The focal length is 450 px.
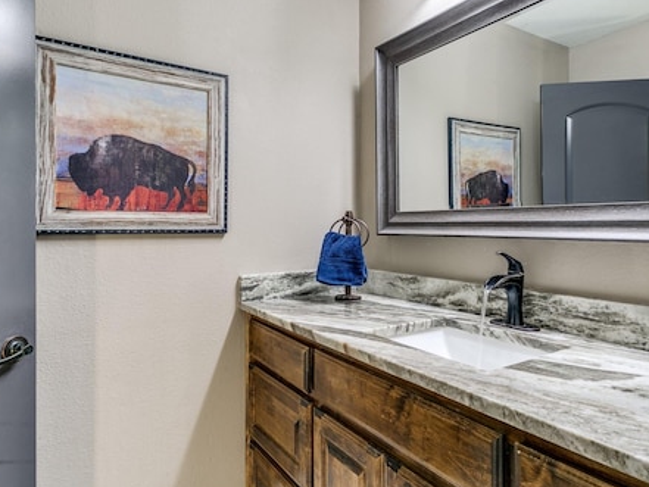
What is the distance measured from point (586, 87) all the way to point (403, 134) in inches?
30.1

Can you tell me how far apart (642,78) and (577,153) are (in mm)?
238

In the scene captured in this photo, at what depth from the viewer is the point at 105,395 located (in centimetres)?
163

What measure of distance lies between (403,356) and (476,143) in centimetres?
84

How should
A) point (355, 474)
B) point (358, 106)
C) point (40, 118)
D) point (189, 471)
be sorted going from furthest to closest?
point (358, 106), point (189, 471), point (40, 118), point (355, 474)

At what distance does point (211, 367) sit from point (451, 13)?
1587mm

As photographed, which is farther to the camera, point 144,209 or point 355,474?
point 144,209

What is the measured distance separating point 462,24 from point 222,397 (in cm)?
166

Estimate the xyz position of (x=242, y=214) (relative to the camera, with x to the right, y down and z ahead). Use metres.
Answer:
(-0.32, -0.12, 1.83)

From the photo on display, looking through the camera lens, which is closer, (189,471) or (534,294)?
(534,294)

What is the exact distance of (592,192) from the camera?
1.13 m

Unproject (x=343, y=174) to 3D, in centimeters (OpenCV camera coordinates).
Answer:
(10, -32, 207)

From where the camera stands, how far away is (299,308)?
1662mm

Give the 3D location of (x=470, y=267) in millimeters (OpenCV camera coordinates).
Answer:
(524, 84, 1549)

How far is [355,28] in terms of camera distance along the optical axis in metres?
2.07

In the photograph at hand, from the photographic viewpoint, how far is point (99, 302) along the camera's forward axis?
1.60 metres

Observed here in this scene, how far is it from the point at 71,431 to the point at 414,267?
1.30m

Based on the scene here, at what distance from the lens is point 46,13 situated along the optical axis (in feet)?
4.89

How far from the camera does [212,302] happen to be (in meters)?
1.79

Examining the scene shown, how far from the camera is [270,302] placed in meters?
1.82

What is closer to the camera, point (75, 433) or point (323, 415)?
point (323, 415)

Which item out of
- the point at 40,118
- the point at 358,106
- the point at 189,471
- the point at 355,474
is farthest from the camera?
the point at 358,106

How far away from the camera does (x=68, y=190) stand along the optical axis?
1.53m
